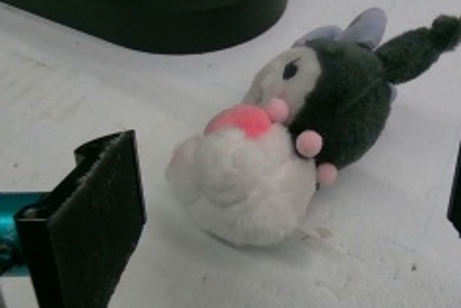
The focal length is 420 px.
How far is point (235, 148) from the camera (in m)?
0.146
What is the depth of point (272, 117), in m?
0.162
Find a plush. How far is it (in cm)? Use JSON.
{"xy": [274, 148], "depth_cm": 15.4}
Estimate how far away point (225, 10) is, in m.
0.248
